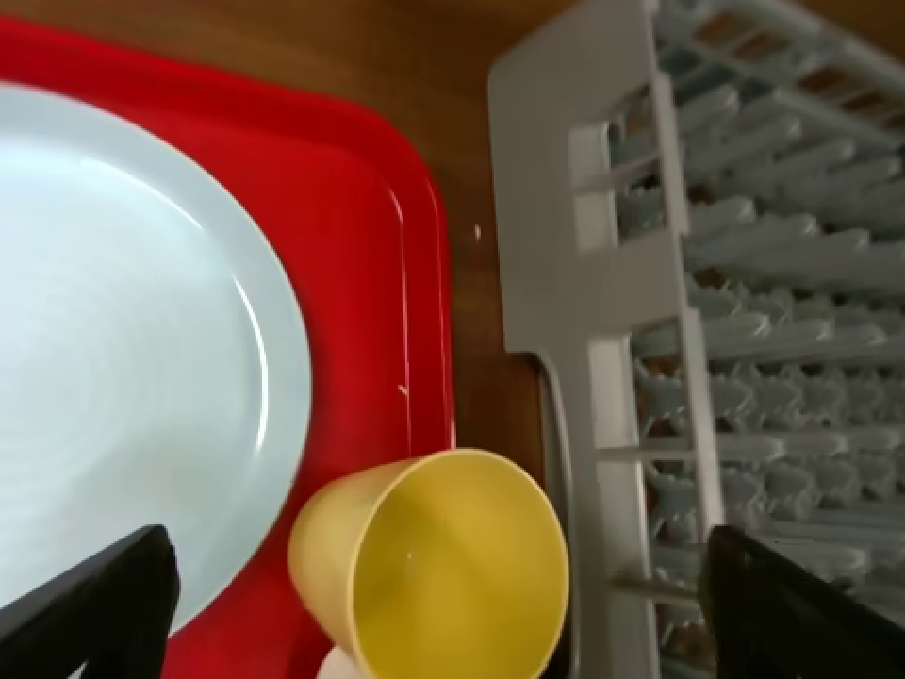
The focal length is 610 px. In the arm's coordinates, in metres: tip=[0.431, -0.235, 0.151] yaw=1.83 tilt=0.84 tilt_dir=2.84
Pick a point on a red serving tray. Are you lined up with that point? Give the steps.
Red serving tray: pixel (306, 157)
Where the gripper would land if it went straight down: (236, 513)
Gap right in the picture ≈ 0.019 m
Gap up in the picture ≈ 0.146 m
Picture right, in the arm's axes = (cos(yaw), sin(yaw)) = (cos(1.83), sin(1.83)) = (-0.256, 0.967)
Picture up, in the arm's axes = (-sin(yaw), cos(yaw)) = (-0.967, -0.256)
Move = gap right × picture right + gap up × picture up = 0.019 × (-0.256, 0.967) + 0.146 × (-0.967, -0.256) = (-0.146, -0.019) m
New position = tip + move = (0.431, -0.235) + (-0.146, -0.019) = (0.285, -0.254) m
Distance to move = √((-0.146)² + (-0.019)²) = 0.147 m
Lined up (within 0.02 m)? 0.147 ≥ 0.02, so no
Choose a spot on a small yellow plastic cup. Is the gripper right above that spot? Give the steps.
Small yellow plastic cup: pixel (428, 559)
Where the gripper would land if it went straight down: (236, 513)
Gap right in the picture ≈ 0.072 m
Gap up in the picture ≈ -0.018 m
Picture right, in the arm's axes = (cos(yaw), sin(yaw)) = (cos(1.83), sin(1.83)) = (-0.256, 0.967)
Picture up, in the arm's axes = (-sin(yaw), cos(yaw)) = (-0.967, -0.256)
Move = gap right × picture right + gap up × picture up = 0.072 × (-0.256, 0.967) + (-0.018) × (-0.967, -0.256) = (-0.001, 0.074) m
New position = tip + move = (0.431, -0.235) + (-0.001, 0.074) = (0.430, -0.161) m
Distance to move = √((-0.001)² + 0.074²) = 0.074 m
Lined up (within 0.02 m)? 0.074 ≥ 0.02, so no
